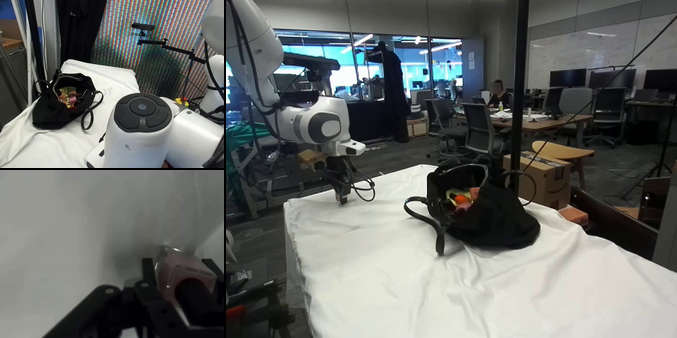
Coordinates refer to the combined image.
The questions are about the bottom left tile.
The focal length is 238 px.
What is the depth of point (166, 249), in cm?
17.4
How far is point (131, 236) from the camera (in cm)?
17.4
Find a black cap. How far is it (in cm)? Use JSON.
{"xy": [196, 301], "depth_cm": 11.8}
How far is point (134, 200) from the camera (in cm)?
16.7
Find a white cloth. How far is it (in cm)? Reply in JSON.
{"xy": [38, 219], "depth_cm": 16.4}
